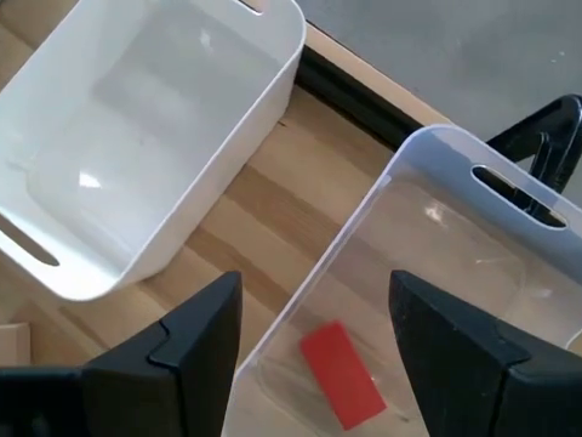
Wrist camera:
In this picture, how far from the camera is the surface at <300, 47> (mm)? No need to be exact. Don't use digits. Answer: two hundred seven millimetres
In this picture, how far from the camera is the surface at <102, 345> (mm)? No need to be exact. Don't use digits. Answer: two hundred sixty-seven millimetres
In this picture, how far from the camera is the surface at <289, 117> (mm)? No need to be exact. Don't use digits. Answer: two hundred eighty-nine millimetres
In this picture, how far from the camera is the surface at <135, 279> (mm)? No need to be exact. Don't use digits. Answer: two hundred twenty-three millimetres
